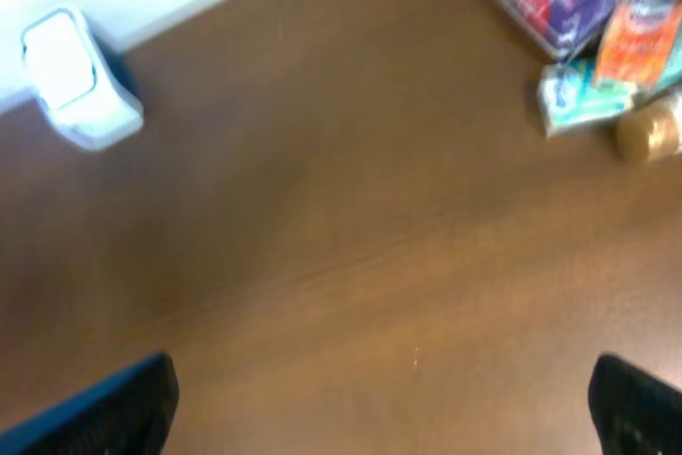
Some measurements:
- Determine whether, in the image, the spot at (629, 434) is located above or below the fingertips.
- The spot at (629, 434) appears below the fingertips in the image.
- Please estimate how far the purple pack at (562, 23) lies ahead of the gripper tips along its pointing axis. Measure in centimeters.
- 35 cm ahead.
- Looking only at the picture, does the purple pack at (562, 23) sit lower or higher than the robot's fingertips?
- In the picture, the purple pack at (562, 23) appears higher than the robot's fingertips.
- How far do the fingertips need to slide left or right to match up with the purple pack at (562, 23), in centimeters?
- Best guess: 17 cm right.
